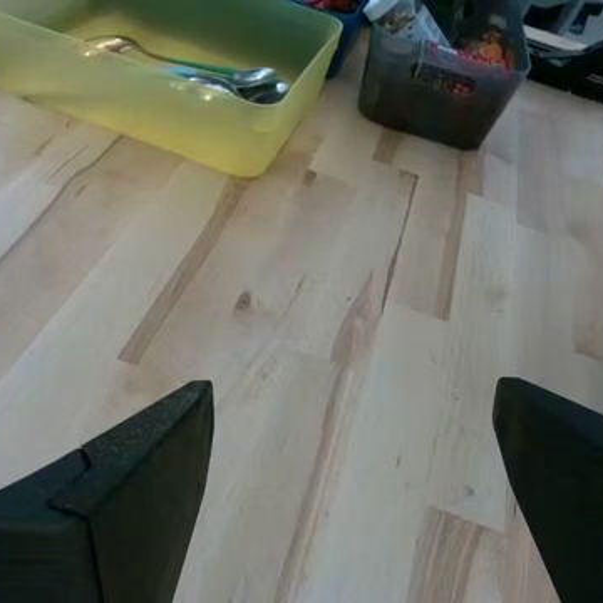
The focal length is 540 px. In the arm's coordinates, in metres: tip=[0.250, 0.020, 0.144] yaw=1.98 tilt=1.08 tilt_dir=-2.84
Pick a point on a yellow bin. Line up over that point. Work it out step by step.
Yellow bin: at (111, 89)
Going straight down, the gripper lands at: (260, 598)
Error right in the picture ≈ -0.131 m
Error up in the picture ≈ 0.315 m
Picture right, in the arm's axes = (cos(yaw), sin(yaw)) = (cos(1.98), sin(1.98)) = (-0.398, 0.917)
Picture up, in the arm's axes = (-sin(yaw), cos(yaw)) = (-0.917, -0.398)
Move = error right × picture right + error up × picture up = -0.131 × (-0.398, 0.917) + 0.315 × (-0.917, -0.398) = (-0.237, -0.245) m
New position = tip + move = (0.250, 0.020) + (-0.237, -0.245) = (0.013, -0.225) m
Length of the move = √((-0.237)² + (-0.245)²) = 0.341 m
Lined up already (within 0.02 m)? 0.341 ≥ 0.02, so no
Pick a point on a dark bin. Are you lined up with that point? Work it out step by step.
Dark bin: at (446, 116)
Going straight down, the gripper lands at: (260, 598)
Error right in the picture ≈ 0.140 m
Error up in the picture ≈ 0.387 m
Picture right, in the arm's axes = (cos(yaw), sin(yaw)) = (cos(1.98), sin(1.98)) = (-0.398, 0.917)
Picture up, in the arm's axes = (-sin(yaw), cos(yaw)) = (-0.917, -0.398)
Move = error right × picture right + error up × picture up = 0.140 × (-0.398, 0.917) + 0.387 × (-0.917, -0.398) = (-0.411, -0.026) m
New position = tip + move = (0.250, 0.020) + (-0.411, -0.026) = (-0.161, -0.006) m
Length of the move = √((-0.411)² + (-0.026)²) = 0.412 m
Lined up (within 0.02 m)? 0.412 ≥ 0.02, so no
